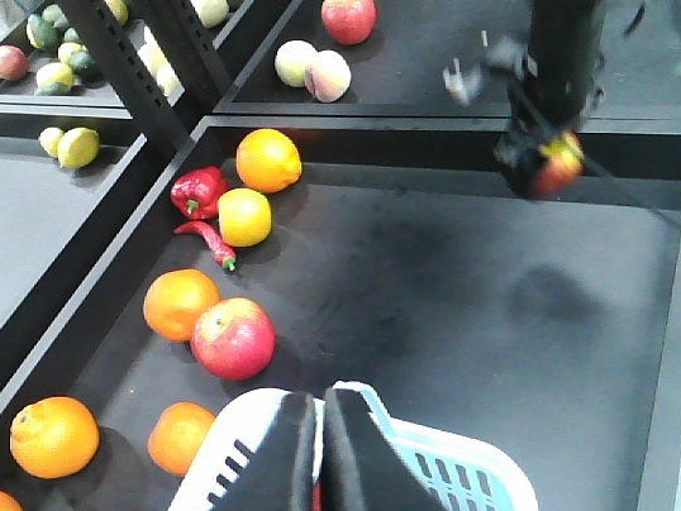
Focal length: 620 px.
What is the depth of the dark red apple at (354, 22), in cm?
110.9
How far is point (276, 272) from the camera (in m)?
0.85
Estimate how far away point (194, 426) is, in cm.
66.4
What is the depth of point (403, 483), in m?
0.08
